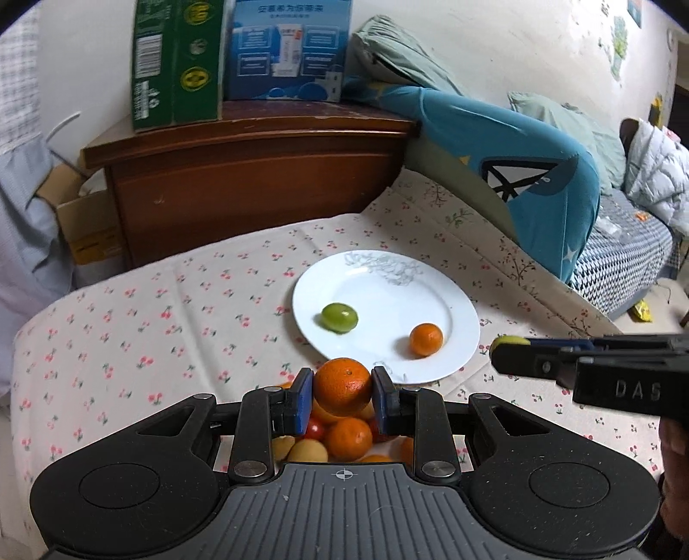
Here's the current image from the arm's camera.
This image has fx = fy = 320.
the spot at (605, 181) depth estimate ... 0.937 m
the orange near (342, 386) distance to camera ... 0.137 m
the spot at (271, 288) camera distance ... 0.359 m
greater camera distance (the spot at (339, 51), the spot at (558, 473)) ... the spot at (339, 51)
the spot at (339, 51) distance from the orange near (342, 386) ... 0.621 m
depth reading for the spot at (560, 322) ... 0.336 m
